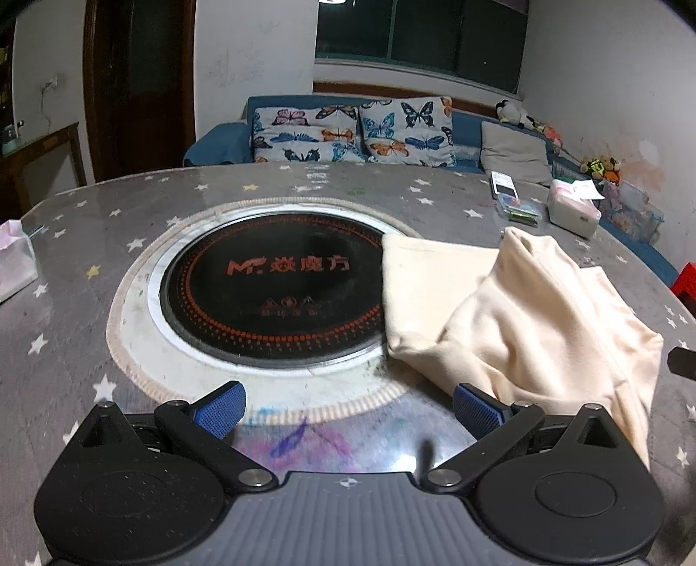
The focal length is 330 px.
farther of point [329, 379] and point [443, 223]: point [443, 223]
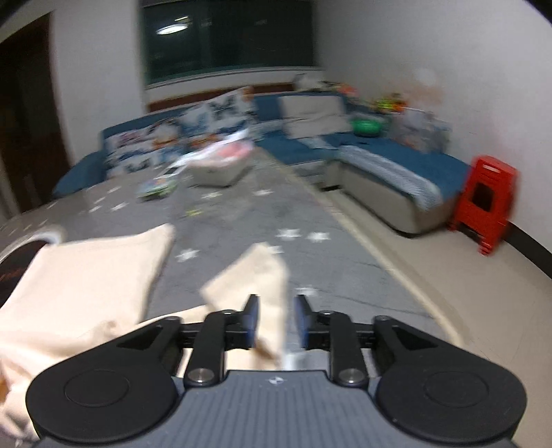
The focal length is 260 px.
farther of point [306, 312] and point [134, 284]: point [134, 284]
